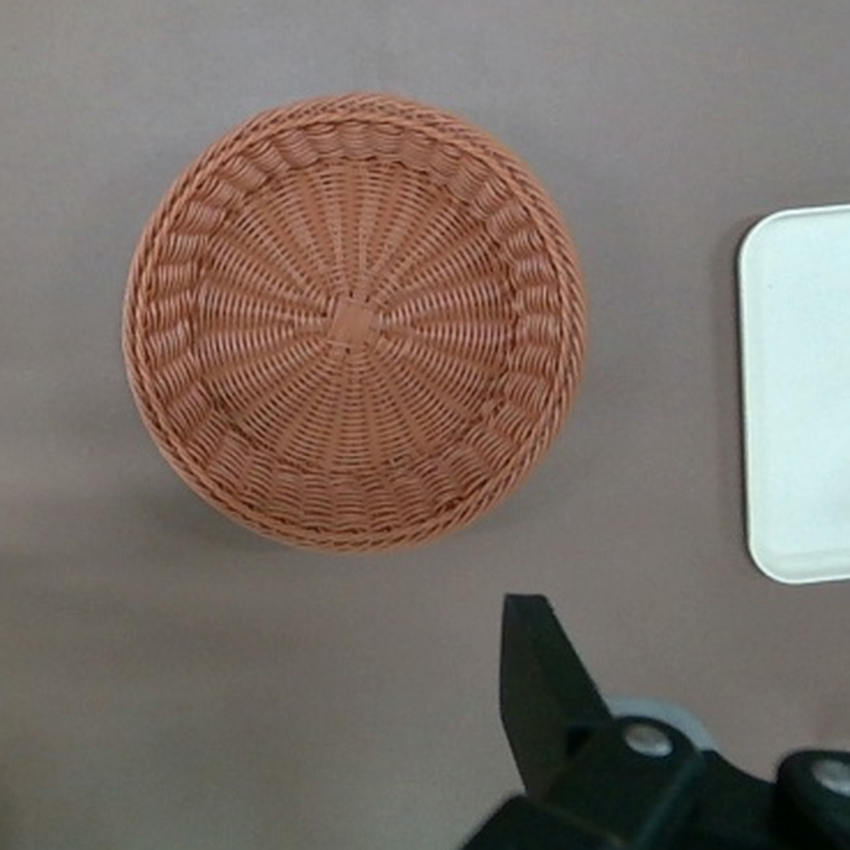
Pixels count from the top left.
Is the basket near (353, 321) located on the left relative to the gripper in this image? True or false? False.
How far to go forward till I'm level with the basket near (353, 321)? Around 0.443m to go.
